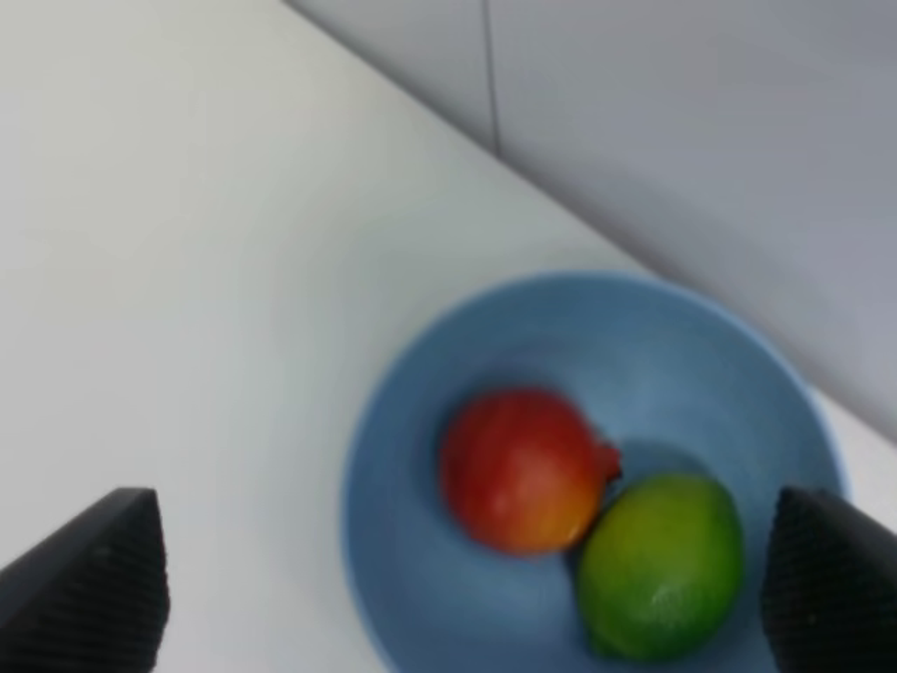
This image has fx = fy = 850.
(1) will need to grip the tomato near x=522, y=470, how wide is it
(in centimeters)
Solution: Close to 8.0 centimeters.
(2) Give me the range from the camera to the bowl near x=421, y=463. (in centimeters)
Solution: Roughly 41.6 centimeters from the viewpoint.
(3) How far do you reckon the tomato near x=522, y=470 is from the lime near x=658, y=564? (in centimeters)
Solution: It's about 6.8 centimeters.
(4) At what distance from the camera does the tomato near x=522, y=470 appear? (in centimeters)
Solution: That's 37.4 centimeters.
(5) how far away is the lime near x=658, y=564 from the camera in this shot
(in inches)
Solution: About 14.0 inches.
